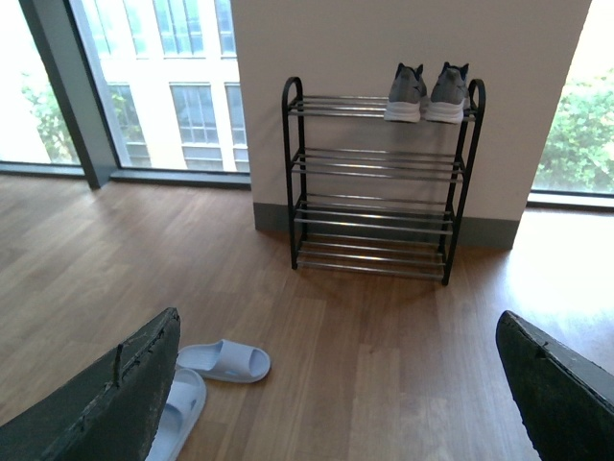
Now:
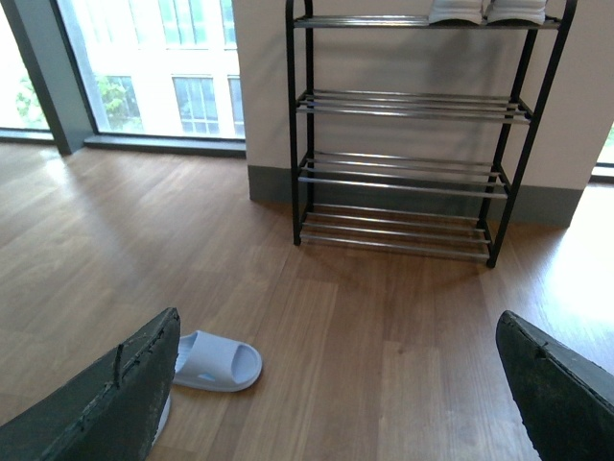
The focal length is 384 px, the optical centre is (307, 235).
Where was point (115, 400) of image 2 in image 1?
on the gripper
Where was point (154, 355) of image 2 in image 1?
on the gripper
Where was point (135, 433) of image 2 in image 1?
on the gripper
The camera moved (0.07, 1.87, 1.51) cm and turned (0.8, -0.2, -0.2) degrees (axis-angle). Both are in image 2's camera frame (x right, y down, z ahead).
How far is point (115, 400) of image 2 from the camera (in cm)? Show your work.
Same point in image 1: it moves with the camera, so can't triangulate
Estimated depth ≈ 7.0 cm
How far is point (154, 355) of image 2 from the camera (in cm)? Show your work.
Same point in image 1: it moves with the camera, so can't triangulate
Estimated depth ≈ 8.2 cm
